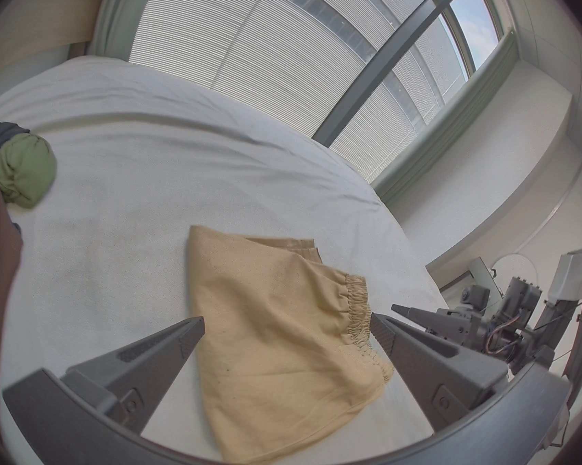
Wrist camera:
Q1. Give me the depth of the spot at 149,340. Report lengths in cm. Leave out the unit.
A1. 5.1

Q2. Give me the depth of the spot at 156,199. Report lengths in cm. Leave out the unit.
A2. 20.6

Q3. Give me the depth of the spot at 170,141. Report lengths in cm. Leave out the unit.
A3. 28.5

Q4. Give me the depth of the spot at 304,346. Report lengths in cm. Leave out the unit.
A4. 16.0

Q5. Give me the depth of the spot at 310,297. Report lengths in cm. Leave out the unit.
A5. 22.1

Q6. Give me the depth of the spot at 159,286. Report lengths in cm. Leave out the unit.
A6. 15.4

